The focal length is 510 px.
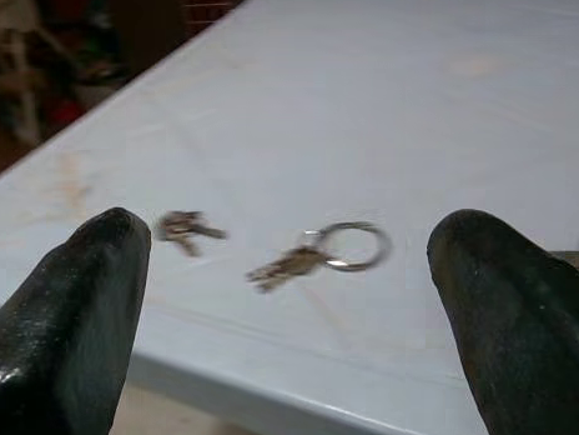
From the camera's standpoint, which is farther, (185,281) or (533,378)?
(185,281)

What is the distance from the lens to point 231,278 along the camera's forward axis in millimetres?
296

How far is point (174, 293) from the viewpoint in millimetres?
293

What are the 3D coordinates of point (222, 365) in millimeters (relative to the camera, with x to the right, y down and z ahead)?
(-33, 73, 249)

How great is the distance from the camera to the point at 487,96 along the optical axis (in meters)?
0.437

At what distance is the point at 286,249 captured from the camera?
1.013 ft

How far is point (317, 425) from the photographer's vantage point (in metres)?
0.228

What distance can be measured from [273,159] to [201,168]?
0.059m

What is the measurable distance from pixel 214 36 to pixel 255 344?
2.074ft

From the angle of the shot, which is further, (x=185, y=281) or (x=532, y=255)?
(x=185, y=281)

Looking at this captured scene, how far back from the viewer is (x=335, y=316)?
0.865 feet

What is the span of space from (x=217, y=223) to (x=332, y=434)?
16.1 centimetres

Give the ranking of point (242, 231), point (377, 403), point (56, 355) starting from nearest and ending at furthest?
point (56, 355) → point (377, 403) → point (242, 231)

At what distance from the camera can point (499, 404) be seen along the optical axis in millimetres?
81

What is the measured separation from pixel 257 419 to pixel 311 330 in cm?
5.0

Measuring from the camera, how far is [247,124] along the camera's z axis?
0.460 meters

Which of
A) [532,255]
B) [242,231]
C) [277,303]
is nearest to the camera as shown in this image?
[532,255]

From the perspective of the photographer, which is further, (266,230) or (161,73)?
(161,73)

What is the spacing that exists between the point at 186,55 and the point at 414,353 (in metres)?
0.595

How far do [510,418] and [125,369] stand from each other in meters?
0.061

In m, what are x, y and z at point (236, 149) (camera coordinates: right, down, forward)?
(-0.045, -0.057, 0.423)

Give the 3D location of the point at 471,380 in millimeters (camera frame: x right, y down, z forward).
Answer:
(31, 28, 92)

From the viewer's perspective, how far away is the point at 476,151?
0.371 metres
